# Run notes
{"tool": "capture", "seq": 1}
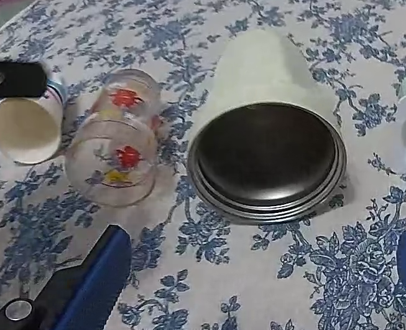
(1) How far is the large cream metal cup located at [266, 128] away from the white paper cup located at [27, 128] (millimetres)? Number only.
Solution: 225
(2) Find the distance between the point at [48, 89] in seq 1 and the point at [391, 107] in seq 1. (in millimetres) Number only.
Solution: 313
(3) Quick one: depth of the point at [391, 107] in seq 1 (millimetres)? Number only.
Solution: 295
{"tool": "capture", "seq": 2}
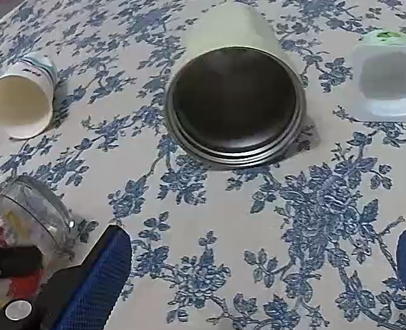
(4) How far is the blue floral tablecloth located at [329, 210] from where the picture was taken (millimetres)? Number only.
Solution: 229
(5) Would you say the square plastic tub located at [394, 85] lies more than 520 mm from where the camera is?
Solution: No.
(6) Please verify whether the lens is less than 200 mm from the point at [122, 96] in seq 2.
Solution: No.
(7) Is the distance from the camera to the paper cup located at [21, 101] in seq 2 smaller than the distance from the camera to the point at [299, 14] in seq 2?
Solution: Yes.
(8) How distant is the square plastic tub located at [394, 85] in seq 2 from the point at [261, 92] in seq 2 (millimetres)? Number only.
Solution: 98
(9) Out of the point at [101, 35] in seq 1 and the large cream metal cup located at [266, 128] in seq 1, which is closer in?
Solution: large cream metal cup located at [266, 128] in seq 1
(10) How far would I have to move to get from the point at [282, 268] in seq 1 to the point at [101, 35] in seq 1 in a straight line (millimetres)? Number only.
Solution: 433
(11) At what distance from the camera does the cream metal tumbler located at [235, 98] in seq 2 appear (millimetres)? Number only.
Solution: 267
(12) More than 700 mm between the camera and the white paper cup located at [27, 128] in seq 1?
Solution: No.
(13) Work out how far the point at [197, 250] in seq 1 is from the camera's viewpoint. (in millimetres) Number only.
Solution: 243
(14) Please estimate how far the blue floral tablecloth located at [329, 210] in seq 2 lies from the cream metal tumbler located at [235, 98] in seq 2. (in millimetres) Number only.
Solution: 101
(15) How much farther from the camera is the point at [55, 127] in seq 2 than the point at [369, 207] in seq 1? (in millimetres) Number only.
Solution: 131
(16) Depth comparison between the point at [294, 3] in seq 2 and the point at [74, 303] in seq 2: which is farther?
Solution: point at [294, 3] in seq 2
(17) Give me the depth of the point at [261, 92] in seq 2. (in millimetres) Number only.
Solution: 265
